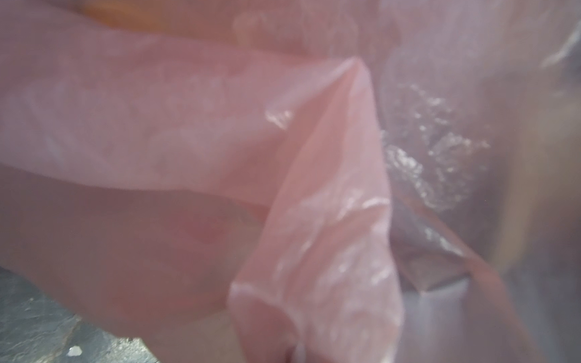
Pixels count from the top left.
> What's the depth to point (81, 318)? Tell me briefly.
From the viewpoint of this photo, point (81, 318) is 0.140 m away.
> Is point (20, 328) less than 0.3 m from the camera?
Yes.
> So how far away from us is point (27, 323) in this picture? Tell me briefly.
Point (27, 323) lies at roughly 0.128 m from the camera.
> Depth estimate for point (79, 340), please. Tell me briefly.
In camera coordinates, point (79, 340) has a depth of 0.139 m.
